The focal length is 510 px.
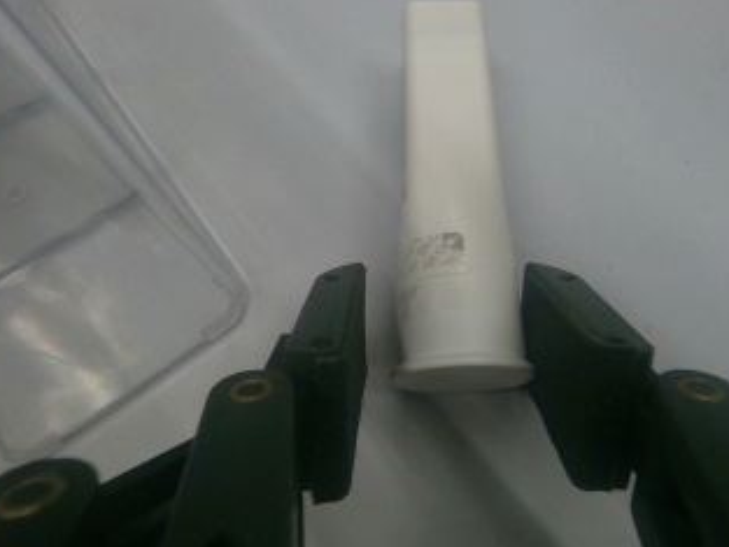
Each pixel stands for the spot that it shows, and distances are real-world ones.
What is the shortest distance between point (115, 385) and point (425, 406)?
0.066 metres

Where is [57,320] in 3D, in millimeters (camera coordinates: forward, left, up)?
(115, 68, -10)

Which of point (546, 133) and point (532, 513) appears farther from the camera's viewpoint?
point (546, 133)

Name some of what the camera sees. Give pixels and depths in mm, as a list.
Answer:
- white tube (453, 226): 94 mm

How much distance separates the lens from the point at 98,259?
0.394 feet

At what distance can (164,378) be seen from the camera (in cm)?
11.0

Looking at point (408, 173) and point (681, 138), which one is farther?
point (681, 138)

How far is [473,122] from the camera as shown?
0.104m

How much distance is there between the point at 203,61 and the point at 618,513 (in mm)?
148

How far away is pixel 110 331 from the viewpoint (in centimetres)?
11.4

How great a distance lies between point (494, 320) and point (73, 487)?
0.064m

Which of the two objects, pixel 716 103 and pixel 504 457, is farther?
pixel 716 103

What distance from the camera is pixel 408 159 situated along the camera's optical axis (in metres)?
0.107

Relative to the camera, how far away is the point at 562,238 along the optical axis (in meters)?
0.118

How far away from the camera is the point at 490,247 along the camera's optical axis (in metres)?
0.092

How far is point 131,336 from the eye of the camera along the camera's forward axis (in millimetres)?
113

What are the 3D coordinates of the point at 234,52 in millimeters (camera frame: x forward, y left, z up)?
(141, 36, 61)
